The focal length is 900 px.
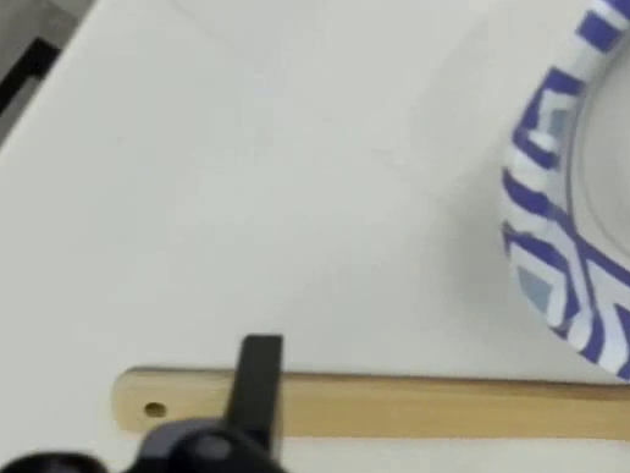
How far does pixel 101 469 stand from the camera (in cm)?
11.3

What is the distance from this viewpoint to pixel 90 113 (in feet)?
0.863

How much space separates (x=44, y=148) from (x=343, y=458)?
0.155 meters

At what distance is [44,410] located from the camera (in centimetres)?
31.9

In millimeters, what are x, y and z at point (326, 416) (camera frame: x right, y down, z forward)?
(4, 63, 310)

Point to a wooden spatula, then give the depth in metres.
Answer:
(386, 406), 0.308 metres

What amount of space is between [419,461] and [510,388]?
0.048 m

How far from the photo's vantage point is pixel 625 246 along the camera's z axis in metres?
0.284

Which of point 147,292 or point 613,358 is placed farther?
point 147,292

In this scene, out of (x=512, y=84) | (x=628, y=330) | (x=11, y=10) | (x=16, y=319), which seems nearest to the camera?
(x=512, y=84)

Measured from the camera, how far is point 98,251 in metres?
0.285

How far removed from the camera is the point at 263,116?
263mm

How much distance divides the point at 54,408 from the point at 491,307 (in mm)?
158

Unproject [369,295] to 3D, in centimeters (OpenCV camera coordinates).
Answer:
(1.8, 1.9, 29.4)

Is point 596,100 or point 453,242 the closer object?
point 596,100

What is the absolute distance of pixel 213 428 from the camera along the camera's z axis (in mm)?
122

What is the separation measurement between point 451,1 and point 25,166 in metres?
0.133

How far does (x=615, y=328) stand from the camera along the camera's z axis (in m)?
0.277
